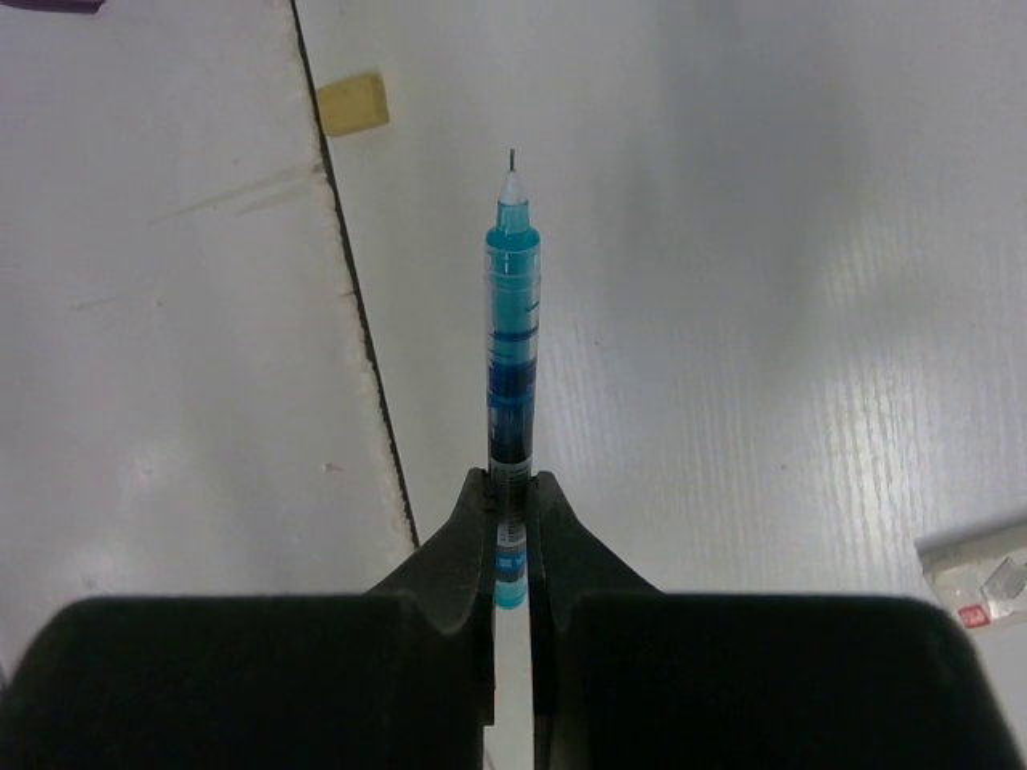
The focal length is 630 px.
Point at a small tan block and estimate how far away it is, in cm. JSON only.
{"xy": [350, 105], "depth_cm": 30.2}
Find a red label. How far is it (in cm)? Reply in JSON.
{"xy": [974, 616], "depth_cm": 23.9}
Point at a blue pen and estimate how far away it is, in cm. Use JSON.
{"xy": [511, 241], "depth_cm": 9.9}
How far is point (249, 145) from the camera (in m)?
0.337
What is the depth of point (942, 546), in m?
0.251
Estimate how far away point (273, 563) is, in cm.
41.0
